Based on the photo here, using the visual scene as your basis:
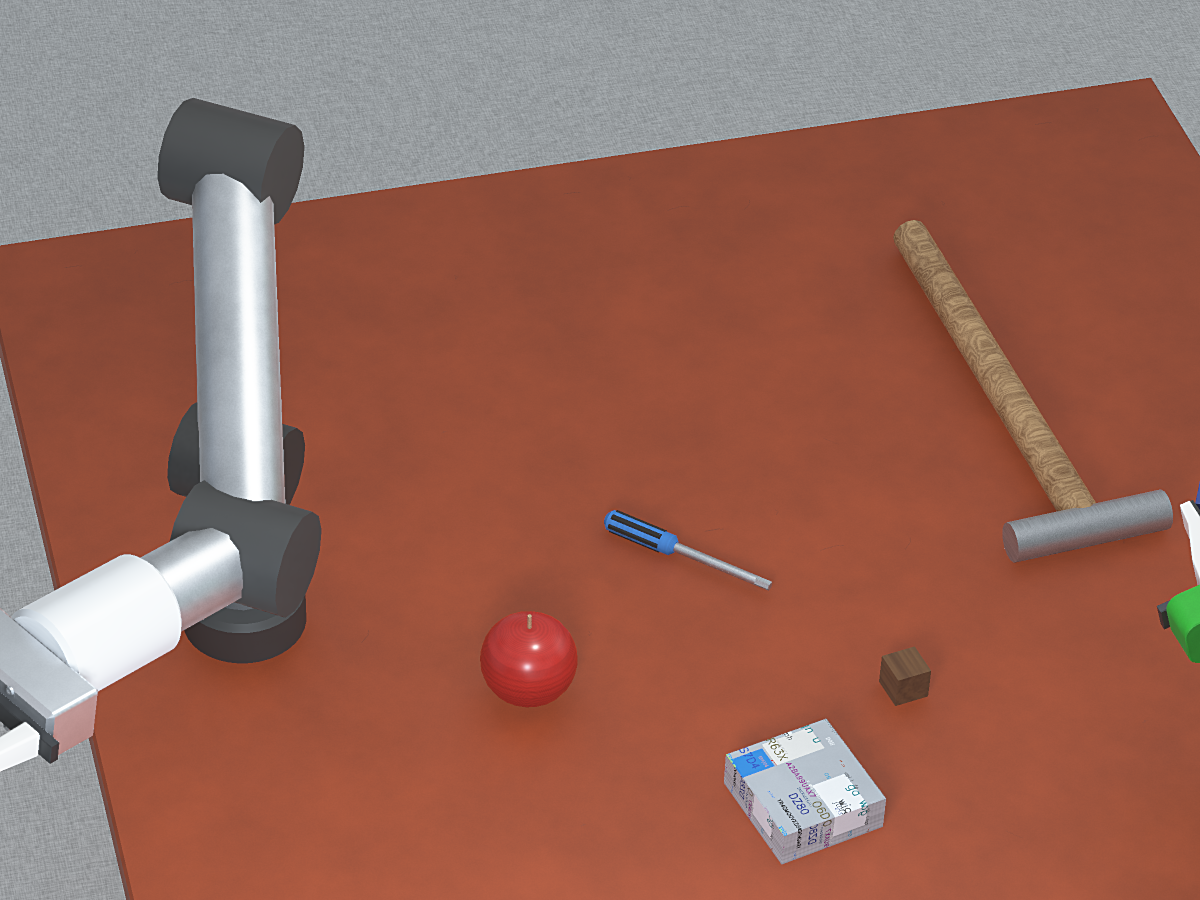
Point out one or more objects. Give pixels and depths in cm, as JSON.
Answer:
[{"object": "screwdriver", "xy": [671, 545], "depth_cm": 243.8}, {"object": "block", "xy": [905, 676], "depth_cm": 234.0}]

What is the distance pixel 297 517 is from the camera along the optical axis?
2023 mm

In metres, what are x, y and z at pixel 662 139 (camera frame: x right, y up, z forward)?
(0.071, 0.352, 4.245)

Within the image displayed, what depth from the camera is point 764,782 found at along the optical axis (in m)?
2.27

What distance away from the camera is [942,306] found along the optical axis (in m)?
2.61

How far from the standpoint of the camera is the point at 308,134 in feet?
13.89

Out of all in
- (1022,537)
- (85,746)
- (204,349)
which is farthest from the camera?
(85,746)

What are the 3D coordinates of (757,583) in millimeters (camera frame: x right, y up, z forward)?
(102, -86, 2418)

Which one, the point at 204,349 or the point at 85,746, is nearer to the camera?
the point at 204,349

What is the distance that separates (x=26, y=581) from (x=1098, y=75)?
1.44 meters

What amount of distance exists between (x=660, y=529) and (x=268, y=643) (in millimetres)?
273

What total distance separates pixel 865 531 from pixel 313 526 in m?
0.54

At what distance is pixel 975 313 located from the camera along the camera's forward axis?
2.60m

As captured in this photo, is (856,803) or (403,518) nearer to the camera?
(856,803)

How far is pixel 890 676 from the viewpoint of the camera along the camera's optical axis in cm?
234.7

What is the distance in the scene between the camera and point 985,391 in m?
2.56

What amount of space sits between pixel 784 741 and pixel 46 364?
2.011ft

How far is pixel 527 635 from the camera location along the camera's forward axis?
2.31 metres
